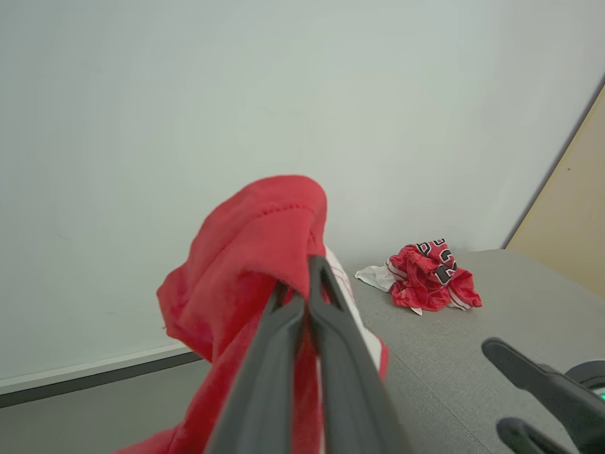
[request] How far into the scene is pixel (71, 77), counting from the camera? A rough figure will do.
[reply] 39 centimetres
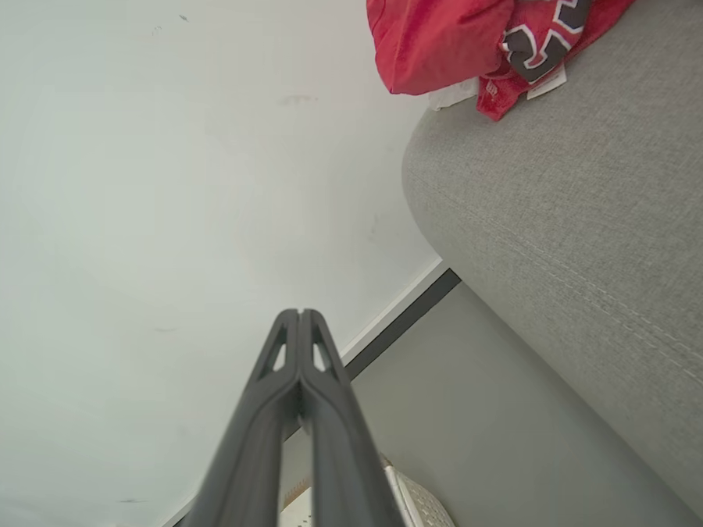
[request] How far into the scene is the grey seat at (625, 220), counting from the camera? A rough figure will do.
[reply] 20 centimetres
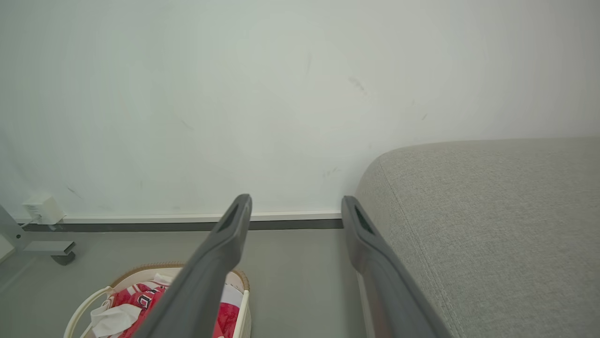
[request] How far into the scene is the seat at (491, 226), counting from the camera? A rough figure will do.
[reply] 24 centimetres
